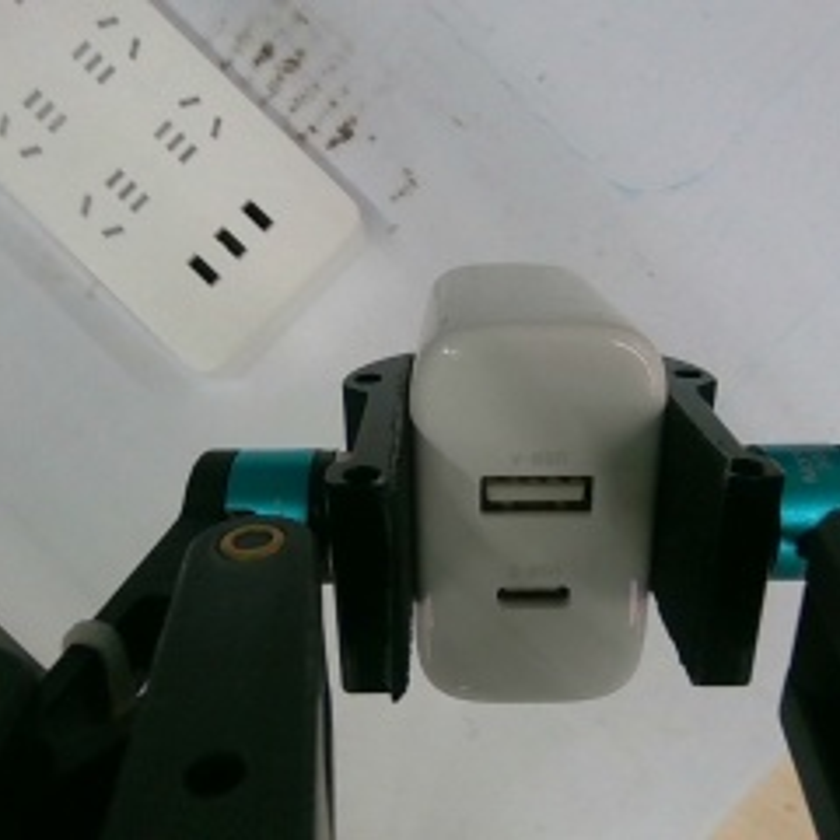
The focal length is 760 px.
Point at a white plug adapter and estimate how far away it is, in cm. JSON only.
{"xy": [537, 376], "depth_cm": 9.4}
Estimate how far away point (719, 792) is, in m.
0.314
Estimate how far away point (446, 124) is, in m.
0.312
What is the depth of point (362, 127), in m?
0.310
